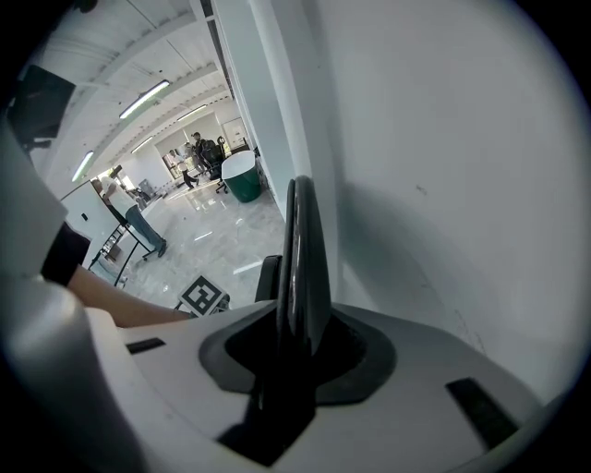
estimated 3D distance, point (x=253, y=272) to point (x=271, y=199)	129 centimeters.
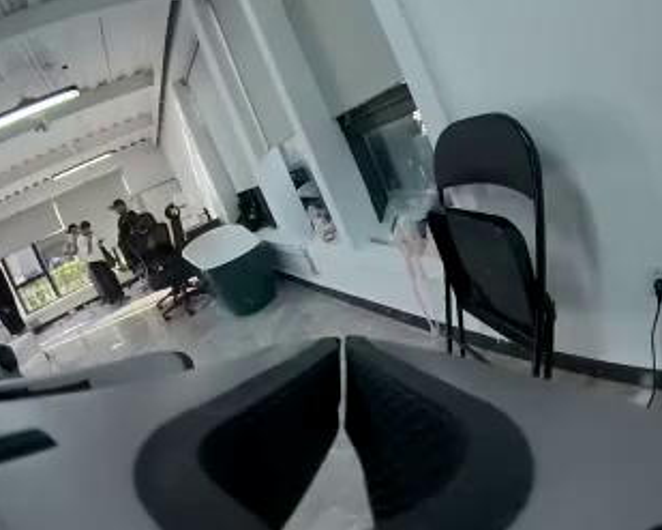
estimated 3D distance, the chair at (x=493, y=232) to the distance at (x=58, y=262)	614 centimeters.
